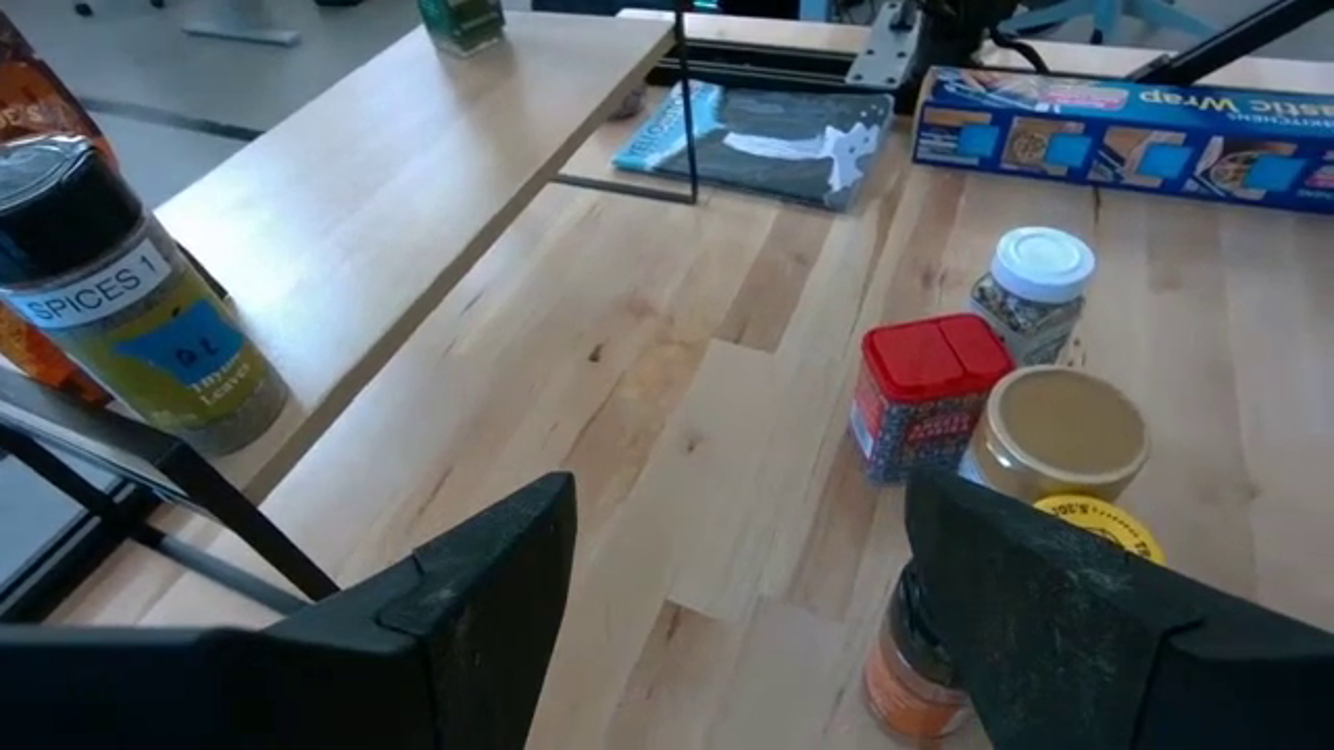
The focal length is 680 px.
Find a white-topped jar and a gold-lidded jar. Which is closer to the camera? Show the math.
White-topped jar: at (1026, 298), depth ≈ 33.2 cm
Gold-lidded jar: at (1057, 444), depth ≈ 25.9 cm
Depths: 25.9 < 33.2
Answer: gold-lidded jar
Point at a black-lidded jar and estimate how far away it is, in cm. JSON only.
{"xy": [105, 284], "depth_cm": 18.8}
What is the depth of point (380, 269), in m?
0.31
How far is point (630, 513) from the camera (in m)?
0.38
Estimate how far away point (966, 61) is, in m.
0.59
